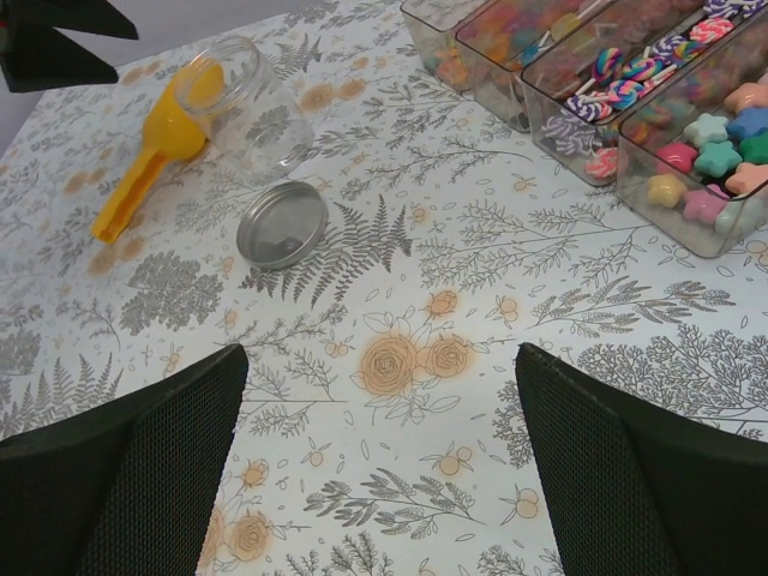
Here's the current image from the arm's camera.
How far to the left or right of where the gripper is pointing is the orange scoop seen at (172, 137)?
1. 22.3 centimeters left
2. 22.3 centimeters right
1

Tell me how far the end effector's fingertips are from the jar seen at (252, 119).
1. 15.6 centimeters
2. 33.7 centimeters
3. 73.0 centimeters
2

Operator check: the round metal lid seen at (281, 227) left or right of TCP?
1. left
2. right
1

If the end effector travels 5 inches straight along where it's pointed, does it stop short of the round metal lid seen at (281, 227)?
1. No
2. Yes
2

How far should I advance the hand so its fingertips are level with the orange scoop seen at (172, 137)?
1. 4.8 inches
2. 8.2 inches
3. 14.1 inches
3

